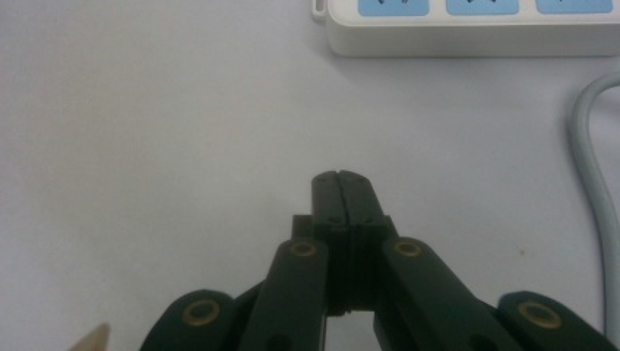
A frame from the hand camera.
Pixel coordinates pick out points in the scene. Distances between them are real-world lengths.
distance point (418, 152) to point (480, 284): 0.07 m
lens-to-point (480, 284) distance: 0.16 m
true distance point (487, 69) to point (25, 243): 0.27 m
point (418, 152) range from camera: 0.17 m
closer one (point (377, 133), point (351, 242)): point (351, 242)
est. distance point (377, 133) to point (424, 114): 0.03 m
